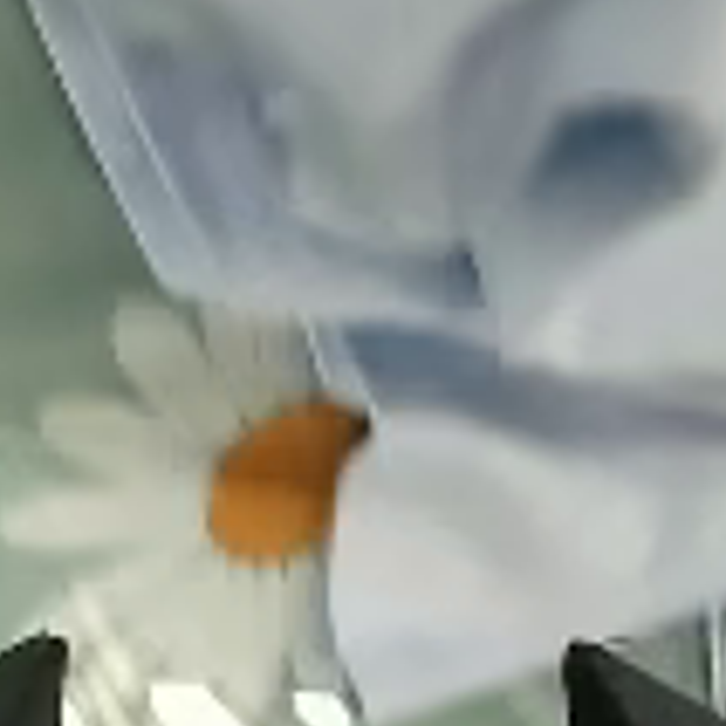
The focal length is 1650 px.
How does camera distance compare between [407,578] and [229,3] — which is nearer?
[229,3]

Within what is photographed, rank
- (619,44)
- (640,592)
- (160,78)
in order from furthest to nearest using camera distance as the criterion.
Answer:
(640,592), (619,44), (160,78)

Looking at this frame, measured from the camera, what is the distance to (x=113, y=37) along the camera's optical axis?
0.256 meters

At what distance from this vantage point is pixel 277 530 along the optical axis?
318 millimetres

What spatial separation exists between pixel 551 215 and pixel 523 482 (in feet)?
0.203

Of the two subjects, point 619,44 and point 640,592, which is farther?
point 640,592

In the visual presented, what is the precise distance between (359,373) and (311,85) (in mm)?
59

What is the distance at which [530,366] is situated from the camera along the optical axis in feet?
1.122

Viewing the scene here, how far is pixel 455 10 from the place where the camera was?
0.293 m

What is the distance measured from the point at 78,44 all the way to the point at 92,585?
0.099 metres

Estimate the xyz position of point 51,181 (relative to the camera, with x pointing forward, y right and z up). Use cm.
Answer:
(25.9, -4.9, 2.8)

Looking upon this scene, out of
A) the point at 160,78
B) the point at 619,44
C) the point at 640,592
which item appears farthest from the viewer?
the point at 640,592

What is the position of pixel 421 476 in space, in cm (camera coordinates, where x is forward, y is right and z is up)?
(33.6, 1.2, -2.3)

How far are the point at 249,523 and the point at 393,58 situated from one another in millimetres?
91

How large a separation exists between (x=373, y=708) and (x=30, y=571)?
0.101 metres

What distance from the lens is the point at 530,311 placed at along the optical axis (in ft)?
1.098

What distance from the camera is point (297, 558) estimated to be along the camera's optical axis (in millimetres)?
325

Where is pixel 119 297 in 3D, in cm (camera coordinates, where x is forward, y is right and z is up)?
(27.5, -4.1, 1.1)

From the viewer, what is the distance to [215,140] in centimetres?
27.4

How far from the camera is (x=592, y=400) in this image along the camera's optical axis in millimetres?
359

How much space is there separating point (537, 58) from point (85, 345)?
10.1 cm

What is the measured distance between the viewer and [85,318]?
0.894ft
